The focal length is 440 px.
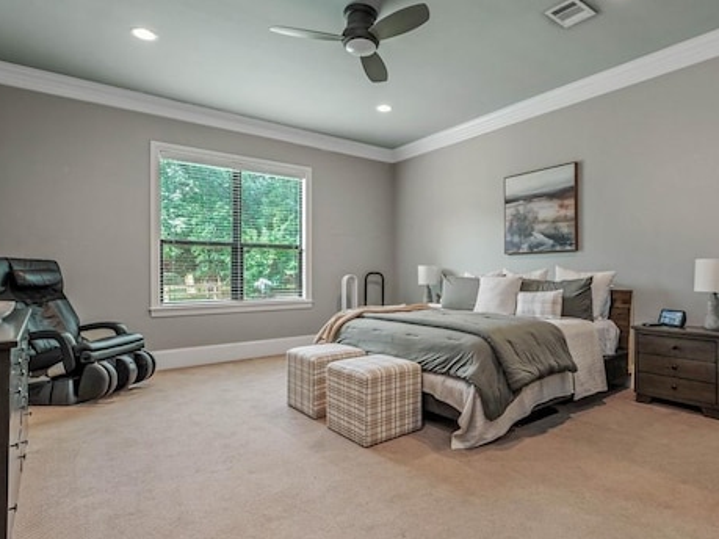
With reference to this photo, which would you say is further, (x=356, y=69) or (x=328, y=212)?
(x=328, y=212)

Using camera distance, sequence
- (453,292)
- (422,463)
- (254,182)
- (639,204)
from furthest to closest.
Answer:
(254,182) > (453,292) > (639,204) > (422,463)

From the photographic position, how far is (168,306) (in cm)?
519

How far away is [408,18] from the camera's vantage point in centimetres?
277

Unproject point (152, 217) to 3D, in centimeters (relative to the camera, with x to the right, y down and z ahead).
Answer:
(-222, -57, 512)

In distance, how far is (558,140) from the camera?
14.9 feet

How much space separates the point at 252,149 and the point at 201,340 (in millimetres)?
2411

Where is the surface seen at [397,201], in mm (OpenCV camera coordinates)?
(614, -1060, 6914)

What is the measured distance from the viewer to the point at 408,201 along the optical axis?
668 cm

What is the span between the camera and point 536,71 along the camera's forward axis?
13.2 ft

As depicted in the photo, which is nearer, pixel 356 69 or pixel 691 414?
pixel 691 414

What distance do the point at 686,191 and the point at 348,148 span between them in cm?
430

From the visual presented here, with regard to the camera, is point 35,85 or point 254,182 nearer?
point 35,85

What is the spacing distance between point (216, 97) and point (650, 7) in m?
4.10

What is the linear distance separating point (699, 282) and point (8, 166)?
19.6ft

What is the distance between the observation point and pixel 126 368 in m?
4.05

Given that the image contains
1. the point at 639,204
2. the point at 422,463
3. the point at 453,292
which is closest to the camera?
the point at 422,463

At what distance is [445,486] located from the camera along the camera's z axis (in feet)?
7.17

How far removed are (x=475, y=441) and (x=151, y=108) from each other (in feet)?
15.5

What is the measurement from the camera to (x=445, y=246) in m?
6.01

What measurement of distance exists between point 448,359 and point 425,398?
0.41 metres

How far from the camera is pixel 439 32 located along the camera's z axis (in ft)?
11.2

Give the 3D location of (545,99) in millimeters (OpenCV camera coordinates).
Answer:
(2001, -1814, 4571)
